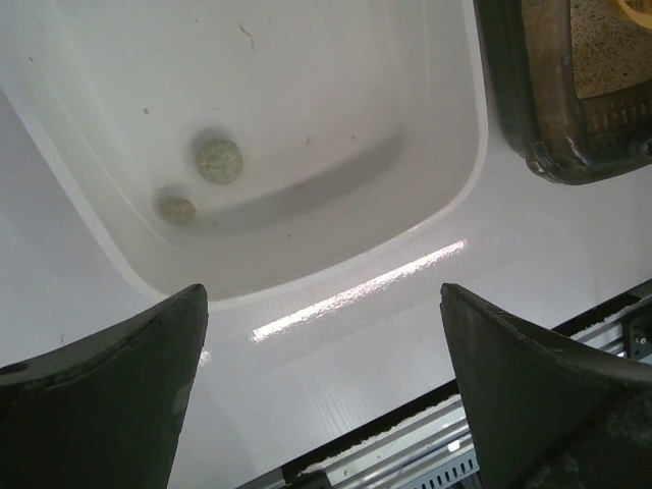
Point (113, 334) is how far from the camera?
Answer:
9.6 centimeters.
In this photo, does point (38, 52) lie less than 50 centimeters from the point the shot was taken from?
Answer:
Yes.
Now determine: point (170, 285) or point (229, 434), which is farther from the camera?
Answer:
Point (229, 434).
